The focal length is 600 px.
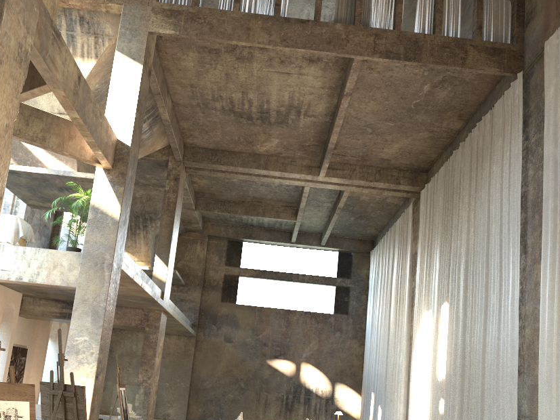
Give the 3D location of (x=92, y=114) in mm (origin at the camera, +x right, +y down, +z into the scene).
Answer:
(-3212, -1623, 10510)

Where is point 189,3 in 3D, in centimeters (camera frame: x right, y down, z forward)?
(-196, -446, 1357)

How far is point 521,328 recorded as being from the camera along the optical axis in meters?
11.3

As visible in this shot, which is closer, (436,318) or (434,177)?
(436,318)

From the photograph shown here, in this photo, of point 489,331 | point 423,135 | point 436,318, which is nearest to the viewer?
point 489,331

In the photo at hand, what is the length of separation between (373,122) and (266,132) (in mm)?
3300

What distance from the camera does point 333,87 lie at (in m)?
15.5

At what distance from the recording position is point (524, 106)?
1276cm

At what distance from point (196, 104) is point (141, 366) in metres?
7.98

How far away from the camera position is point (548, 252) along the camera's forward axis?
33.8 ft

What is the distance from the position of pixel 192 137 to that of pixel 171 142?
39.2 inches

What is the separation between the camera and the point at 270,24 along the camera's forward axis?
1315 centimetres

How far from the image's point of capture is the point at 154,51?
14.5 meters

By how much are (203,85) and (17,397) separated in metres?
12.4

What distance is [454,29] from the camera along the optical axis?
540 inches

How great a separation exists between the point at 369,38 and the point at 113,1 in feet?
17.9

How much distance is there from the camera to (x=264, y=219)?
27408 millimetres

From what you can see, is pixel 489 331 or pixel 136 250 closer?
pixel 489 331

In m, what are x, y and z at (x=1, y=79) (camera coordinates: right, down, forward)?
(-2.34, -1.08, 5.19)

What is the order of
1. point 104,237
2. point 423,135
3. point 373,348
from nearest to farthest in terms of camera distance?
point 104,237, point 423,135, point 373,348

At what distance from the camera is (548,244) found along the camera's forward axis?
10.4 metres

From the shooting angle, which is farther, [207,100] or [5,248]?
[207,100]

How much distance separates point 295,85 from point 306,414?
16.7 metres
